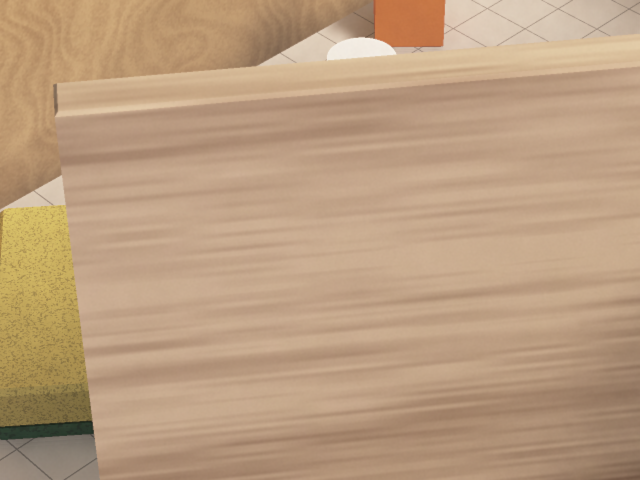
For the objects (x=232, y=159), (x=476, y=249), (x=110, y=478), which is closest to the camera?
(x=232, y=159)

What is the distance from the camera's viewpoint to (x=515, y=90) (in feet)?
1.61

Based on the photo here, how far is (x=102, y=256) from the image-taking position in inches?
19.98

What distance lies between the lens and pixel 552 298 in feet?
1.77

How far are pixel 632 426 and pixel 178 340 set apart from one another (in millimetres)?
147

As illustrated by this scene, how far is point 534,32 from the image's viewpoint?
0.87 metres

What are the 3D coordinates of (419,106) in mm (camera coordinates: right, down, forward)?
(26, -34, 489)

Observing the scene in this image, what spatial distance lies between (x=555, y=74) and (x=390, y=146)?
0.153 feet

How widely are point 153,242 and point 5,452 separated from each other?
0.20 metres

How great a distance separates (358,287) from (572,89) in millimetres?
84

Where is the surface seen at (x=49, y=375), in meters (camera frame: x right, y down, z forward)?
(-0.095, 0.048, 0.667)

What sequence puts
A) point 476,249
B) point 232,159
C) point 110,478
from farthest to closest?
point 110,478
point 476,249
point 232,159

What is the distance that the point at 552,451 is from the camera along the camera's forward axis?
0.58 meters

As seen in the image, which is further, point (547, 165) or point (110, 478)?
point (110, 478)

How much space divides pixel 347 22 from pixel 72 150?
406 millimetres

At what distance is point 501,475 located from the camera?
587 millimetres

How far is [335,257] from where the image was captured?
519 mm

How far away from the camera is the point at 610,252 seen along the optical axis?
53.2 cm

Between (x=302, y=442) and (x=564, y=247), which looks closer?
(x=564, y=247)

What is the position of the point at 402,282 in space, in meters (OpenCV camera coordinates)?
(0.023, 0.012, 0.528)

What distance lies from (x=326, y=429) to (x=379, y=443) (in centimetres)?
1.8

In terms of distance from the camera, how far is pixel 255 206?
503 mm
